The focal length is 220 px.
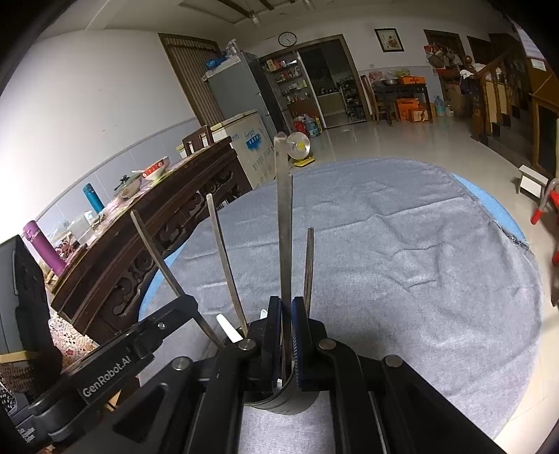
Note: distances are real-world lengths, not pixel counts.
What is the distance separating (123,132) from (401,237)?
2.002 meters

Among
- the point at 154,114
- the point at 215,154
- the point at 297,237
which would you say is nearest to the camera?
the point at 297,237

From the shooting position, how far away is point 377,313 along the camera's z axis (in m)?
0.256

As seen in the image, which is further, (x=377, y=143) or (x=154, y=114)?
(x=377, y=143)

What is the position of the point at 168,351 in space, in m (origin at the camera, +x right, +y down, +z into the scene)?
(-0.210, 0.195, 0.321)

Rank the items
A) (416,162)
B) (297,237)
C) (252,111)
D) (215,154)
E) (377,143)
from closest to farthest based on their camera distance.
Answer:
(297,237)
(416,162)
(215,154)
(252,111)
(377,143)

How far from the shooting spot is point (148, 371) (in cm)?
29.1

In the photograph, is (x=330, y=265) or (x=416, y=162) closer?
(x=330, y=265)

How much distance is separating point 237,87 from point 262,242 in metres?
2.796

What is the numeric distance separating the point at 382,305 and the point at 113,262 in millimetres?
584

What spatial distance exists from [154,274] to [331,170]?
63.0 cm

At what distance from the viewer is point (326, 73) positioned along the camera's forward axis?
11.299ft

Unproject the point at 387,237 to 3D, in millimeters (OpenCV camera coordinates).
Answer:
(186, -15, 350)

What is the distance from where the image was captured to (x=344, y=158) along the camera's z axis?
2.396 m

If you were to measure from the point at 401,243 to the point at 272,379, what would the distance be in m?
0.337

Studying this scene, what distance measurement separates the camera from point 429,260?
0.279m

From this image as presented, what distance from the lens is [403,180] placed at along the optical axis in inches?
18.63

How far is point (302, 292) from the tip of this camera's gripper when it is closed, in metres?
0.207

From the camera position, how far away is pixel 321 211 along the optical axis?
0.488 m

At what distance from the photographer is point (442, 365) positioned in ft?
0.541

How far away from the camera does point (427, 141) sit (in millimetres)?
2108

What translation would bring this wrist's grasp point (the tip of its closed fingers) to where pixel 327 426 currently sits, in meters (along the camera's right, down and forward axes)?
(0.048, 0.160, 0.039)

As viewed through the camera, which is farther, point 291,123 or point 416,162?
point 291,123

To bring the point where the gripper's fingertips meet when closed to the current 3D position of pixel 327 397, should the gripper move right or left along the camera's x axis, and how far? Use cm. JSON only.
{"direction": "right", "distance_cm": 4.9}

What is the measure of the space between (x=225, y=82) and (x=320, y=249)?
297.3cm

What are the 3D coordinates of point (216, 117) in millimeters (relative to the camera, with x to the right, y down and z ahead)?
(-890, -1721, 2412)

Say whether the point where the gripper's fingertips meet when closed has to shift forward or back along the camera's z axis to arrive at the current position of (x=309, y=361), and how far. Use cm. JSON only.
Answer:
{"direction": "back", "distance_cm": 5.6}
